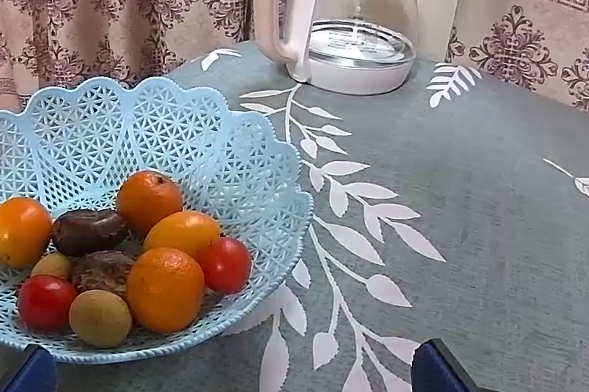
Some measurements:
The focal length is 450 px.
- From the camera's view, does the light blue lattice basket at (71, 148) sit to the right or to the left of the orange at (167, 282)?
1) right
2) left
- 2
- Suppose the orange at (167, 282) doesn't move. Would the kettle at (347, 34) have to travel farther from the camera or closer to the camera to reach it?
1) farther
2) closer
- 2
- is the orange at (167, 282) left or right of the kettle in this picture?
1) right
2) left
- 2
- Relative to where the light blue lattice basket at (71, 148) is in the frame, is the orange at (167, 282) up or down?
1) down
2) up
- 1
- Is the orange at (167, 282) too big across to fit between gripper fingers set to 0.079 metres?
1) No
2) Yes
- 1
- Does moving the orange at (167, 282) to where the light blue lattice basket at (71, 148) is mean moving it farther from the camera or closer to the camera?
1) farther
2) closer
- 1
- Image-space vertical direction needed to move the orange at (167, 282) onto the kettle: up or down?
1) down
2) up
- 2
